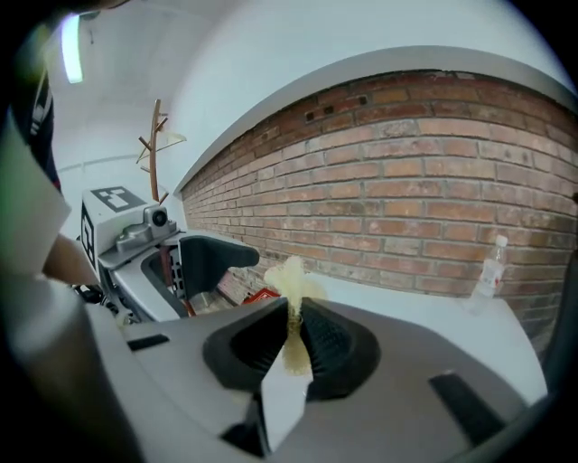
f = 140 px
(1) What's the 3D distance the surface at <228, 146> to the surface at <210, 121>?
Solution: 188 millimetres.
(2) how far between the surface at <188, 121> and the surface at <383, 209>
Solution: 1500 millimetres.
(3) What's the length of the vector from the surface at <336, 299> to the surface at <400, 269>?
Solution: 228 millimetres.
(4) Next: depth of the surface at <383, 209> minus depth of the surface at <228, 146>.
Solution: -371 millimetres.
